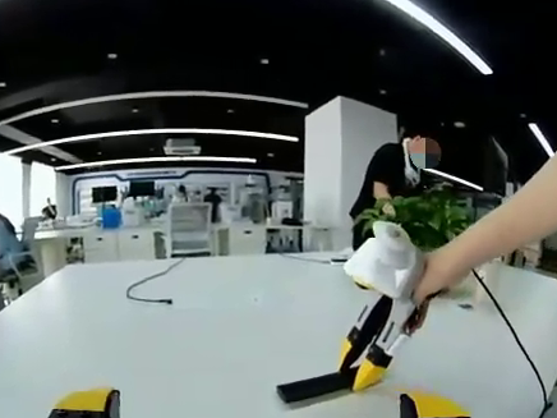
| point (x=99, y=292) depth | 60 cm. |
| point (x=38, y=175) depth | 409 cm. |
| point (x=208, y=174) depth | 535 cm. |
